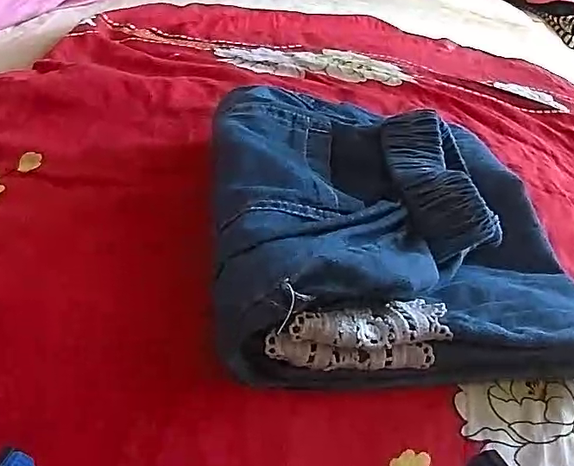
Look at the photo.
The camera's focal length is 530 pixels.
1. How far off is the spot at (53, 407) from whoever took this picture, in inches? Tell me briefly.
7 in.
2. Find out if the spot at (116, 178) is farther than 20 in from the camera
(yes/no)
no
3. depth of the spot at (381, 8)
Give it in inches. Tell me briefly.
About 38 in.
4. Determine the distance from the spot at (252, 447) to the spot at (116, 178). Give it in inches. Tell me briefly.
Approximately 7 in.
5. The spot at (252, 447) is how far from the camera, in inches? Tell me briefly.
The depth is 7 in.
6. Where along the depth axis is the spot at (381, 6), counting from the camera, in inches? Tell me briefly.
39 in.
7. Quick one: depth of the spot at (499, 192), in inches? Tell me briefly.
Maybe 12 in.
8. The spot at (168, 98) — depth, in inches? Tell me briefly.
Looks like 15 in.
